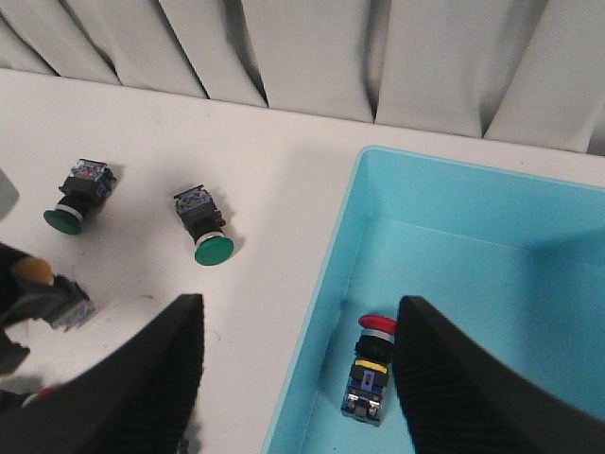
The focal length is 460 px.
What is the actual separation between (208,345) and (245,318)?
0.131 ft

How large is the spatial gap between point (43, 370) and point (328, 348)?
25.5 cm

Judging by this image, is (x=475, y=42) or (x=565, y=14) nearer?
(x=565, y=14)

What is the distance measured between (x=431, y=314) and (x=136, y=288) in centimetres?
40.0

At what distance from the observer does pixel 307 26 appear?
40.5 cm

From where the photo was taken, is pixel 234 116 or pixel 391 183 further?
pixel 234 116

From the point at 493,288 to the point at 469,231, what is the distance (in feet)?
0.181

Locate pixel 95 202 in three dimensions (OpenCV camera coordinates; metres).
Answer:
(-0.215, -0.014, 0.495)

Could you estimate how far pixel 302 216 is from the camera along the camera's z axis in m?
0.476

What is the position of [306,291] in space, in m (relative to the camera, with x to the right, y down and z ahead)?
(0.007, 0.071, 0.435)

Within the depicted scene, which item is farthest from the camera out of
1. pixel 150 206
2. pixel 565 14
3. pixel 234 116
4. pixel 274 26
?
pixel 234 116

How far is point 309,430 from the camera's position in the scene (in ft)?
1.225

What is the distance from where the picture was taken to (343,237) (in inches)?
14.47

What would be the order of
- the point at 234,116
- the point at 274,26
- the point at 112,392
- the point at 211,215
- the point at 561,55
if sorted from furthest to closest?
the point at 234,116
the point at 211,215
the point at 274,26
the point at 561,55
the point at 112,392

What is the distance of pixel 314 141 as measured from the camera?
522mm

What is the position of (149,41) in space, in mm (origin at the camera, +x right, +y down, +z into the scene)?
(-157, -184, 493)

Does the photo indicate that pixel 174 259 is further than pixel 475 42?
Yes

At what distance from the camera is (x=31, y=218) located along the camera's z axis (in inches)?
19.94

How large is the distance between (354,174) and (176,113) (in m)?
0.290

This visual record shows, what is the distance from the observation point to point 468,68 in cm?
41.6

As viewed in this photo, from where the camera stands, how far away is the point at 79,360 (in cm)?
42.1

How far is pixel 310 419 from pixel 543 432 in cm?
34.4

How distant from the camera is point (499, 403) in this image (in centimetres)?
7.0
